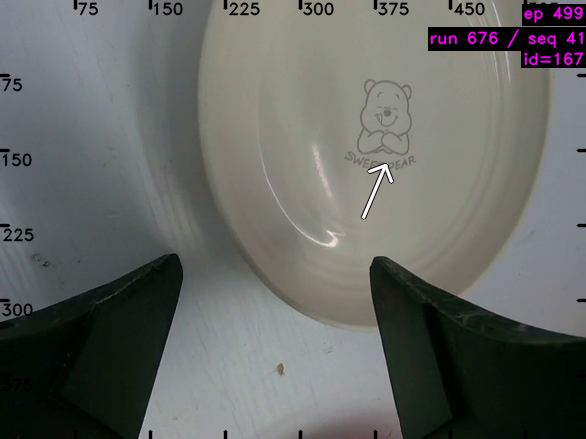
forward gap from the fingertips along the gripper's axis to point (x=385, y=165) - 61 millimeters
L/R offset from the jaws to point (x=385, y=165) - 57 millimeters to the right
